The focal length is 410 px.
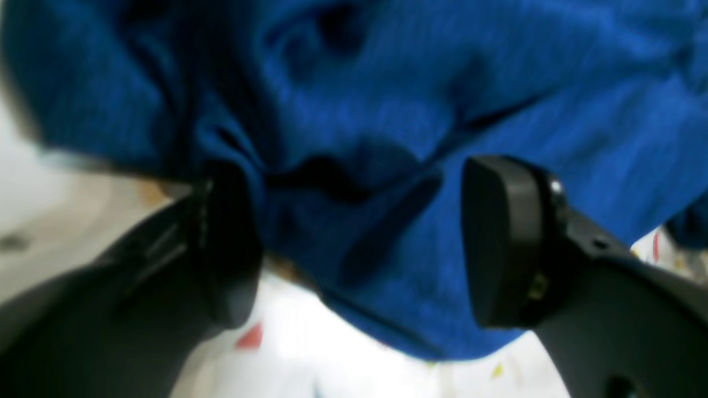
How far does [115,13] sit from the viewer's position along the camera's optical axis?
3.59 inches

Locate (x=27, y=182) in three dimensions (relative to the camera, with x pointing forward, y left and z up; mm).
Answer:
(86, 68, 3)

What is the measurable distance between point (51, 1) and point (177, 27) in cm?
2.3

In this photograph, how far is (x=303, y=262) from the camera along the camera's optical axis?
0.349ft

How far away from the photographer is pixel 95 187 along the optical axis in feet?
0.30

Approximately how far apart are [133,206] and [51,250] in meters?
0.02

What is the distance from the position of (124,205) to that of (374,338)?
78 millimetres

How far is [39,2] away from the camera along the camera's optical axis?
0.267 feet

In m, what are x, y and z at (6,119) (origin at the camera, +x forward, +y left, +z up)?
(0.085, 0.071, 0.016)

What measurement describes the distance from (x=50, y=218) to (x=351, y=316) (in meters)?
0.08

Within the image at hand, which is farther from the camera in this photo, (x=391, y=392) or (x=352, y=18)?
(x=391, y=392)

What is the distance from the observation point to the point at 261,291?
0.11 m

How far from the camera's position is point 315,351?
118 mm

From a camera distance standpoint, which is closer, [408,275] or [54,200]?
[54,200]

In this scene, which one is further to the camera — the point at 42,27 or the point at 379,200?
the point at 379,200

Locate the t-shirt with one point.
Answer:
[408, 83]

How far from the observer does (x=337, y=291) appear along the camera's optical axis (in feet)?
0.36

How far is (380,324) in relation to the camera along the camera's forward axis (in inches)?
4.76
